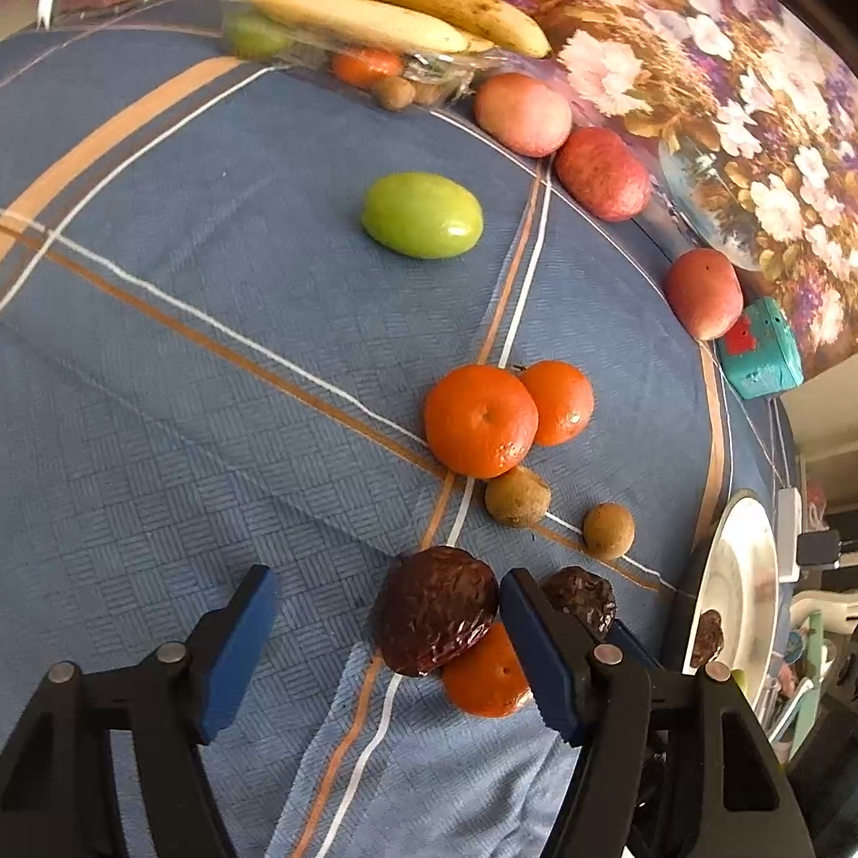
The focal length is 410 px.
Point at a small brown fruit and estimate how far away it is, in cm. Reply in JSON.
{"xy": [519, 495], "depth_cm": 13.9}
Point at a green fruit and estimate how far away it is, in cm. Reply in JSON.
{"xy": [424, 216], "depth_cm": 13.9}
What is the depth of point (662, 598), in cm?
19.2
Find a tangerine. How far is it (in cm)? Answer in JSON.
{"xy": [478, 415], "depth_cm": 12.7}
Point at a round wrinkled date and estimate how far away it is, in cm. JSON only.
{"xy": [442, 597], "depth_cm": 11.4}
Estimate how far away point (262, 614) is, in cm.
9.9
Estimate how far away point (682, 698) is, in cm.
5.5
